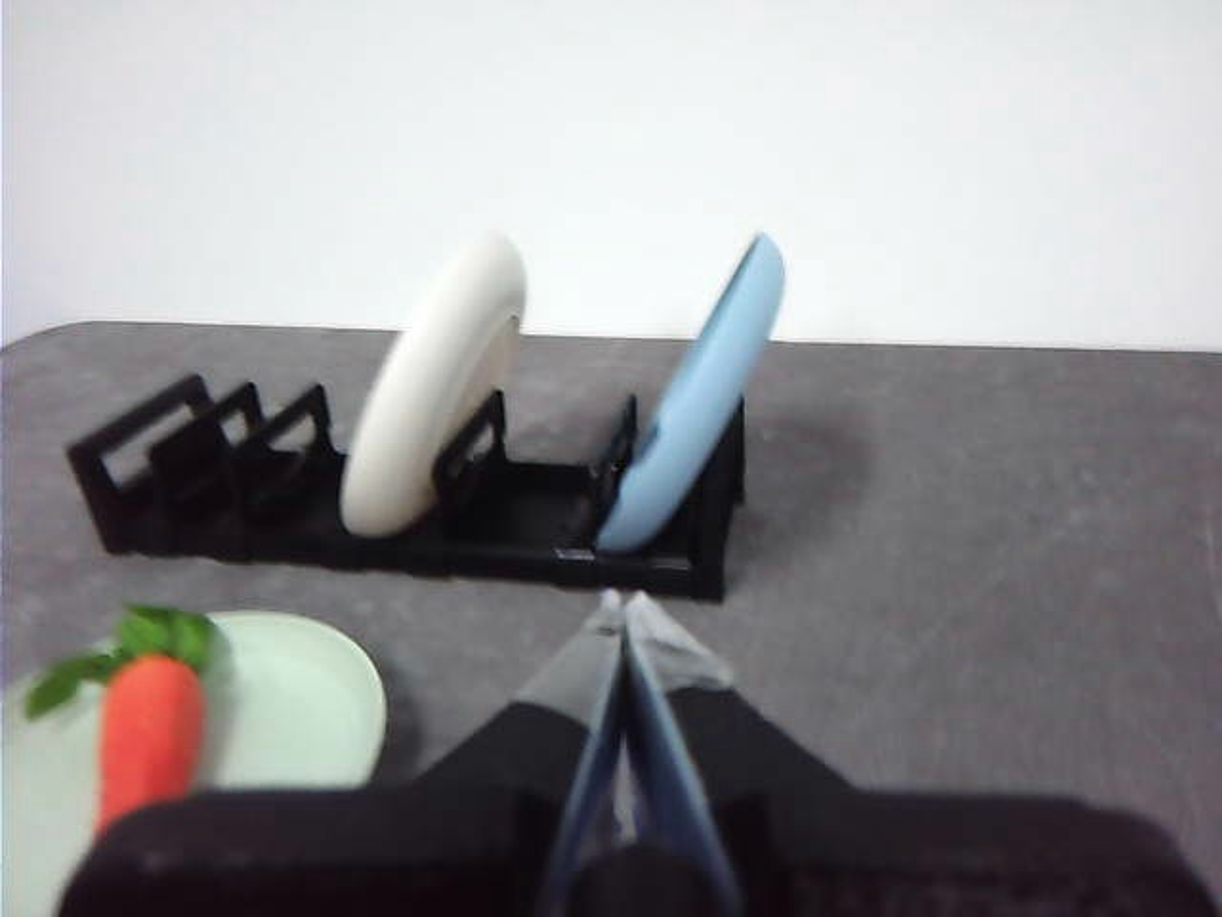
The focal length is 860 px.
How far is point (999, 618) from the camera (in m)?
0.45
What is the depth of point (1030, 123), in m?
0.67
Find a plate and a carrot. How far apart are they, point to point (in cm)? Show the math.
Plate: pixel (455, 348), depth: about 42.5 cm
Carrot: pixel (149, 673), depth: about 39.0 cm
Gap across the image: about 19.9 cm
Depth gap = 42.5 - 39.0 = 3.5 cm
Total distance = sqrt(gap across the image^2 + depth gap^2) = sqrt(19.9^2 + 3.5^2) = 20.2 cm
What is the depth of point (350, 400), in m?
0.74
